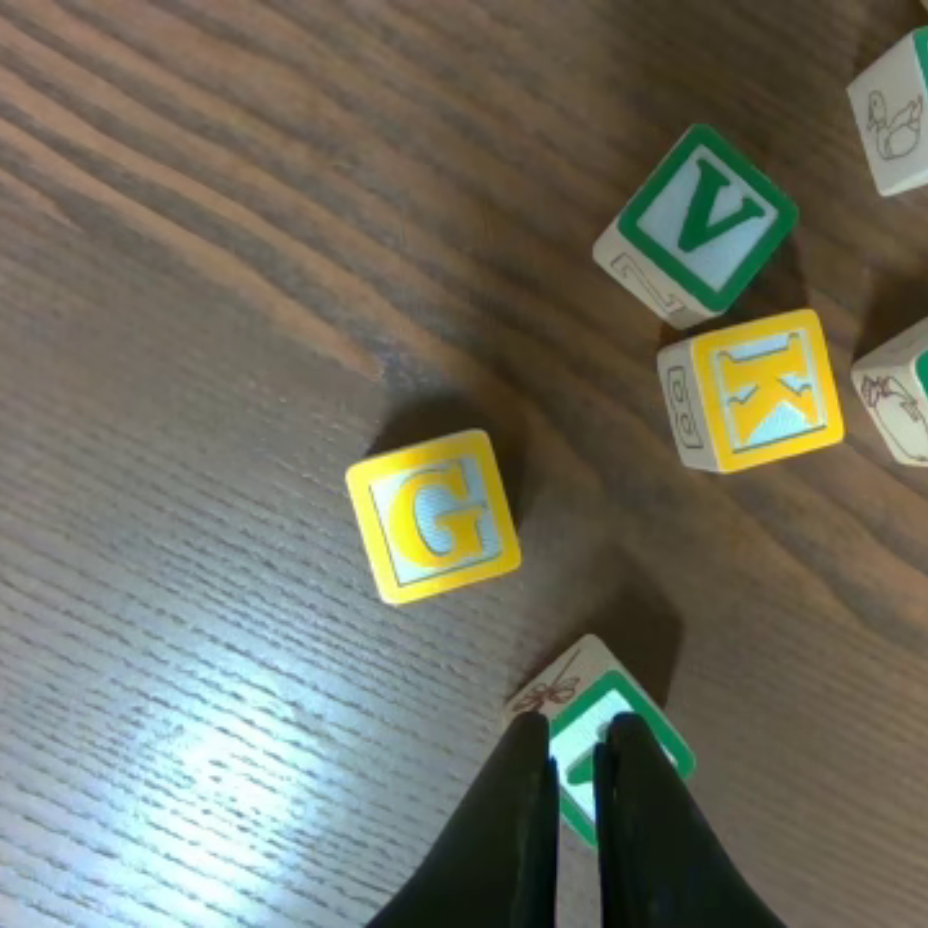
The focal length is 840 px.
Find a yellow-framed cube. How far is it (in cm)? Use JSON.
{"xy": [429, 498], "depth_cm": 17.1}
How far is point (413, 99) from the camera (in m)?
0.196
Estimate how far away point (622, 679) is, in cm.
18.0
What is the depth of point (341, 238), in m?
0.196
